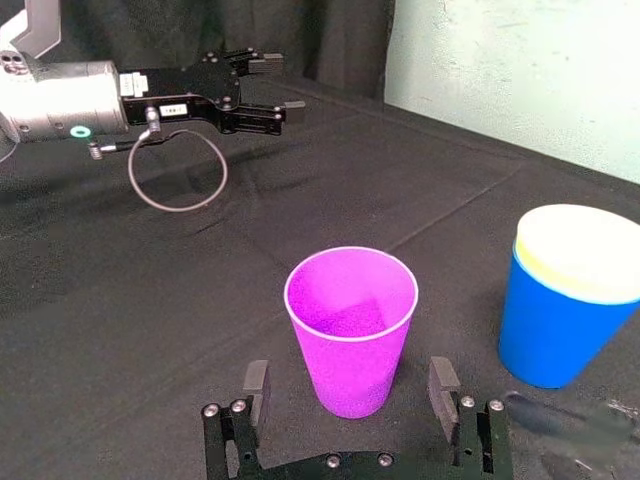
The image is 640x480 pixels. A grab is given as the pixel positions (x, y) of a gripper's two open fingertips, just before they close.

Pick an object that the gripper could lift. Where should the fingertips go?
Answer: [[270, 328], [433, 328]]

